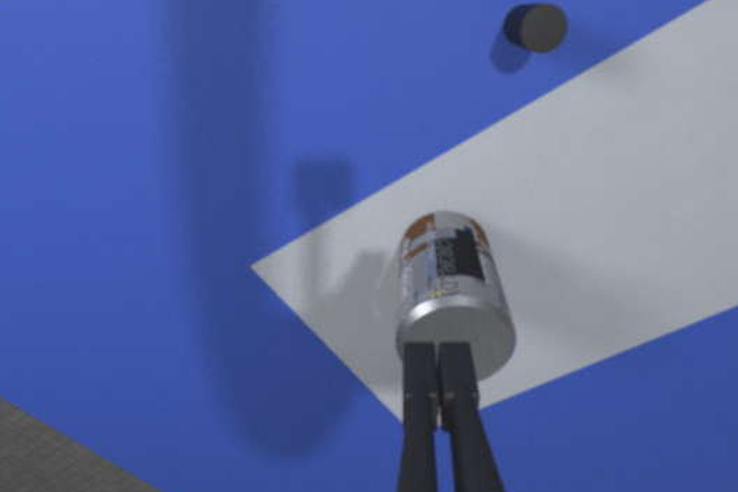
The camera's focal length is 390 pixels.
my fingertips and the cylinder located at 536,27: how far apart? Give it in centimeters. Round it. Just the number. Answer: 18
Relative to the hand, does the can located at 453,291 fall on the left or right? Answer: right
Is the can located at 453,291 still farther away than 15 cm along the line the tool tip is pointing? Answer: Nope
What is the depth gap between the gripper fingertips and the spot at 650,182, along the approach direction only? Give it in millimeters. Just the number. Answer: 192
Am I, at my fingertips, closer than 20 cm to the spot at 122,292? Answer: Nope
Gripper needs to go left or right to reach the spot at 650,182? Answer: right
